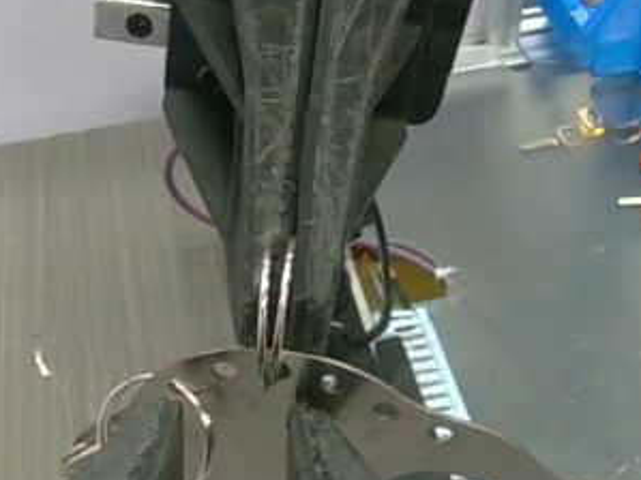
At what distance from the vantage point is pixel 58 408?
624 millimetres

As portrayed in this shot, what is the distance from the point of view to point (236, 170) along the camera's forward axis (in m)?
0.176

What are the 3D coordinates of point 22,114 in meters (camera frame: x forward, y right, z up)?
(0.867, -0.284, 0.119)

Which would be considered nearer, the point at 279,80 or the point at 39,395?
the point at 279,80

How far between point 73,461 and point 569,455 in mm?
310

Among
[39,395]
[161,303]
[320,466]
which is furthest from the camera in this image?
[161,303]

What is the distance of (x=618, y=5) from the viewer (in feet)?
2.677

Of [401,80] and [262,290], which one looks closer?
[262,290]

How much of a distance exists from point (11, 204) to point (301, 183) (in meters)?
0.696

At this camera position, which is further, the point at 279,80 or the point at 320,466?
the point at 279,80

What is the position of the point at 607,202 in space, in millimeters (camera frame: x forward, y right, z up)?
(750, 223, 28)

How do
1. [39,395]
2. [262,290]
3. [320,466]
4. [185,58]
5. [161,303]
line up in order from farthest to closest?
[161,303], [39,395], [185,58], [262,290], [320,466]

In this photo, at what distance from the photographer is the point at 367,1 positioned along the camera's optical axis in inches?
5.90

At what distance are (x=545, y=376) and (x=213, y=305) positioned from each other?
9.57 inches

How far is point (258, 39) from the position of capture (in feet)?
0.482

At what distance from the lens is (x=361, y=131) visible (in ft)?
0.486

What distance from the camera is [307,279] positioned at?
0.143 metres

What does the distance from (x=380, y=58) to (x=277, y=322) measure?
4.5cm

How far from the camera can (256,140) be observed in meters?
0.145

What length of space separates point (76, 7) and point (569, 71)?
451mm

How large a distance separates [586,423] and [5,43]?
1.907ft

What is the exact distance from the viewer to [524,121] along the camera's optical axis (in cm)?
83.5

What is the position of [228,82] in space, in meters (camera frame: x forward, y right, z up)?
(0.167, -0.017, 0.028)
